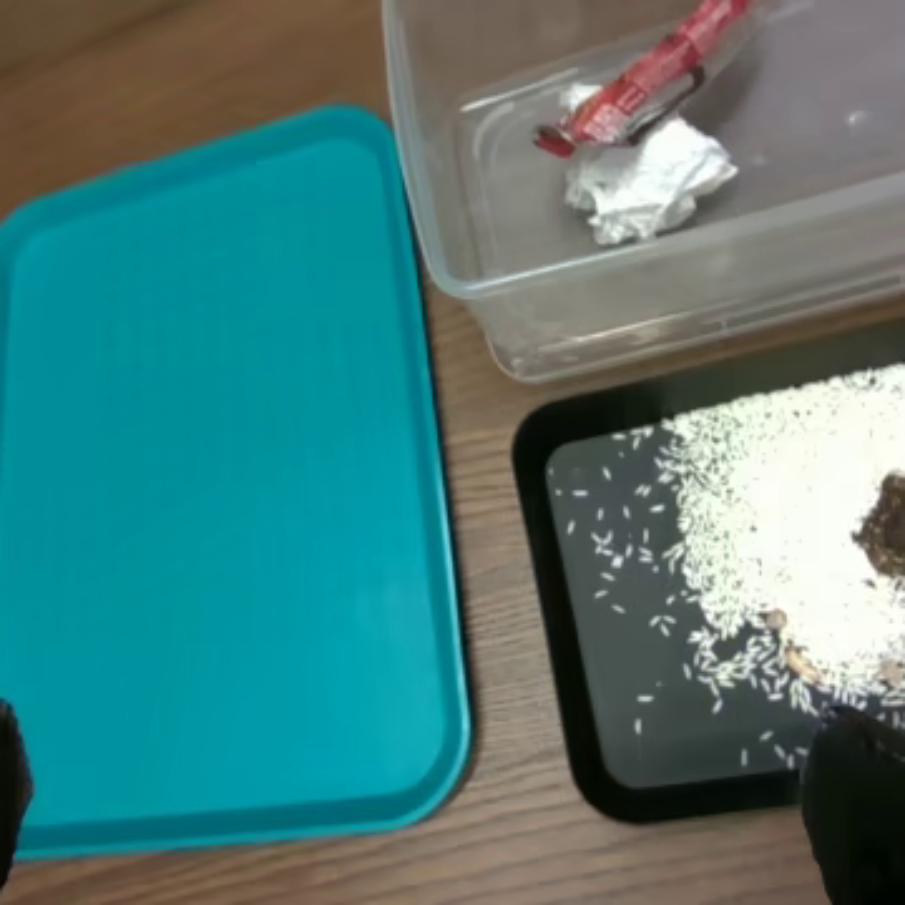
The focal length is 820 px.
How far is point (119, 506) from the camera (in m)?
0.487
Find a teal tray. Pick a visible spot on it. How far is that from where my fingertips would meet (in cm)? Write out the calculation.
Where the fingertips would meet: at (408, 748), depth ≈ 9.5 cm
Teal tray: at (212, 627), depth ≈ 44.6 cm
Ahead = object depth − fingertip depth = 44.6 − 9.5 = 35.1 cm
Right of the fingertips ≈ -10.8 cm
Down from the fingertips ≈ 6.3 cm
Total distance = √(ahead² + right² + down²) = √(35.1² + (-10.8)² + 6.3²) = 37.3 cm
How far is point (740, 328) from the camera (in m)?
0.400
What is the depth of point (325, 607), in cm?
43.0
